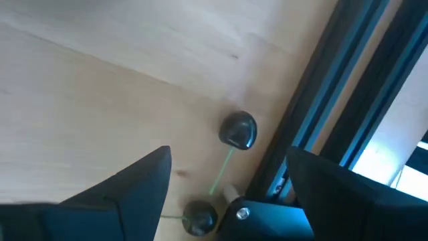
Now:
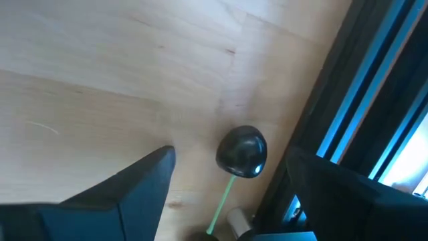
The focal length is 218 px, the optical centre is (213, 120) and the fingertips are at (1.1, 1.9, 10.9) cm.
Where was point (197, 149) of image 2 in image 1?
[204, 127]
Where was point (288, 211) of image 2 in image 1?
[272, 186]
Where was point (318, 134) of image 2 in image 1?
[297, 124]
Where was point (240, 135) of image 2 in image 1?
[237, 116]
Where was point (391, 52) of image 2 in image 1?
[352, 62]
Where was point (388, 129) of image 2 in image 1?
[353, 126]
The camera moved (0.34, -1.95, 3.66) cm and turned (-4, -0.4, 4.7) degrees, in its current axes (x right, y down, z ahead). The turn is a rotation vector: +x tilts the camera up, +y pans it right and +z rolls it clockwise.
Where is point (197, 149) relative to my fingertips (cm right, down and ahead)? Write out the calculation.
In image 1: (204, 127)
Lens distortion: small
Corrected for the turn = (204, 127) rotated by (4, 0.4, -4.7) degrees = (206, 112)
Disparity in y = 112 − 149 = -37 px
Pixels from centre = 112 − 120 = -8 px
Depth = (focal length × move down − pixels from centre × move ahead) ÷ disparity = (218 × (-1.95) − (-8) × 3.66) ÷ (-37) = (-425.1 − (-29.28)) ÷ (-37) = -395.82 ÷ (-37) = 10.7 cm
Right of the camera = (x − centre x) × depth ÷ focal length = (197 − 213) × 10.7 ÷ 218 = -0.8 cm
Down from the camera = (y − centre y) × depth ÷ focal length = (149 − 120) × 10.7 ÷ 218 = 1.4 cm
From the fingertips = (right, down, depth) − fingertips = (-0.8, 1.4, 10.7) − (1.1, 1.9, 10.9) = (-1.9, -0.5, -0.2) cm
Would the fingertips close on that exact spot? yes
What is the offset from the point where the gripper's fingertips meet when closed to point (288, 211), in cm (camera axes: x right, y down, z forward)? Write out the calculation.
In image 1: (272, 186)
Lens distortion: small
Corrected for the turn = (272, 186) rotated by (4, 0.4, -4.7) degrees = (277, 165)
Disparity in y = 165 − 211 = -46 px
Pixels from centre = 165 − 120 = 45 px
Depth = (focal length × move down − pixels from centre × move ahead) ÷ disparity = (218 × (-1.95) − 45 × 3.66) ÷ (-46) = (-425.1 − 164.7) ÷ (-46) = -589.8 ÷ (-46) = 12.8 cm
Right of the camera = (x − centre x) × depth ÷ focal length = (288 − 213) × 12.8 ÷ 218 = 4.4 cm
Down from the camera = (y − centre y) × depth ÷ focal length = (211 − 120) × 12.8 ÷ 218 = 5.3 cm
From the fingertips = (right, down, depth) − fingertips = (4.4, 5.3, 12.8) − (1.1, 1.9, 10.9) = (3.3, 3.4, 1.9) cm
Would the fingertips close on that exact spot? no
